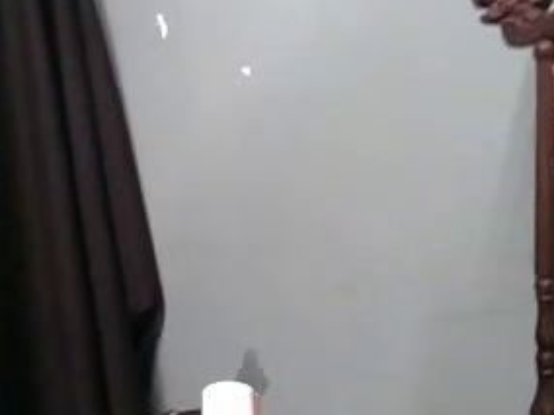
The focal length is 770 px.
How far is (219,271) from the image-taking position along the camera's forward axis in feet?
2.861

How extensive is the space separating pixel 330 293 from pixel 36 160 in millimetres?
467

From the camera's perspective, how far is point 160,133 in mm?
961

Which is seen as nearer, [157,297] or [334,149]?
[334,149]

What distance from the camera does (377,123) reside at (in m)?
0.625

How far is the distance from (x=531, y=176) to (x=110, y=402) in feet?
2.258

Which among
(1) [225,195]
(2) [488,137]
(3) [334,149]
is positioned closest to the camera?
(2) [488,137]

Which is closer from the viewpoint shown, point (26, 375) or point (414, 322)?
point (414, 322)

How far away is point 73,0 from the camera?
1006mm

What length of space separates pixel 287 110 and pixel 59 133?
38.0 cm

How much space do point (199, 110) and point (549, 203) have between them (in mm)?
531

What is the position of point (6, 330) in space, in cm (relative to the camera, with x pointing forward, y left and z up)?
(97.0, 35.5, -16.0)

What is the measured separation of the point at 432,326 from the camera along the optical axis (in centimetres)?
59.0

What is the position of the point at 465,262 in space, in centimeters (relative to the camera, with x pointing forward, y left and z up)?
(55.8, -13.2, -4.0)

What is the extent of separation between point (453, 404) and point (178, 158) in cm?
47.7

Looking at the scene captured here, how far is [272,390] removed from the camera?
79.9 cm

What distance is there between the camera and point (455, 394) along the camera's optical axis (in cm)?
57.4

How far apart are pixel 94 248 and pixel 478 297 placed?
22.88 inches

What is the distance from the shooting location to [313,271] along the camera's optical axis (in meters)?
0.718

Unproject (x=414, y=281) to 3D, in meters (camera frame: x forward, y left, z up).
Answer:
(0.604, -0.105, -0.058)

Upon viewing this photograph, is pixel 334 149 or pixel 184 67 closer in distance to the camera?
pixel 334 149

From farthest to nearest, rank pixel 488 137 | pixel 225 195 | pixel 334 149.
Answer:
pixel 225 195, pixel 334 149, pixel 488 137

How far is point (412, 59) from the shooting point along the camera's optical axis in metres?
0.589
